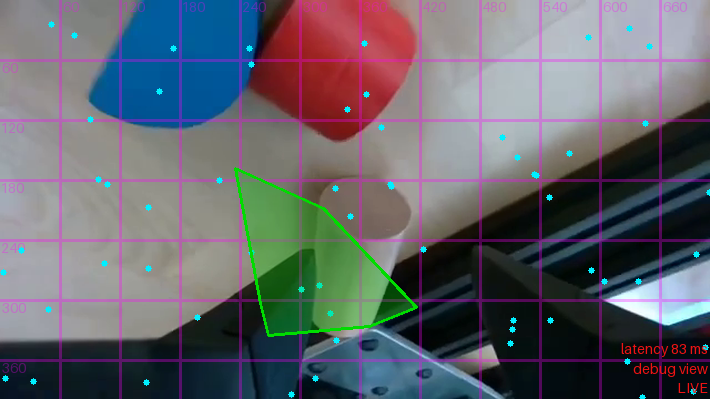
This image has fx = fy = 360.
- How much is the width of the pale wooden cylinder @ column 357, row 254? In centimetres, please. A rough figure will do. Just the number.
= 3
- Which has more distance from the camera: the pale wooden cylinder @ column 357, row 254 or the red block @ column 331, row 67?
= pale wooden cylinder
